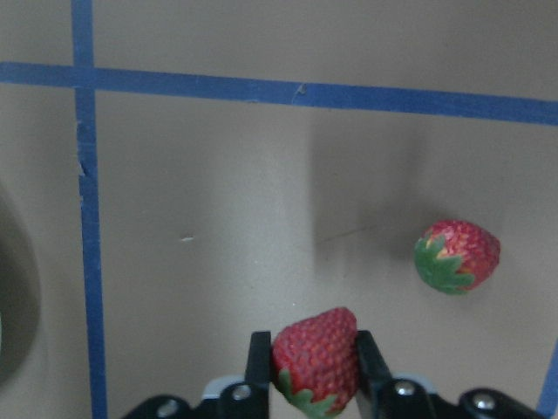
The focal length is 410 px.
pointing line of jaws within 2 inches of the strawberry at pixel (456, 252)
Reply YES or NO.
NO
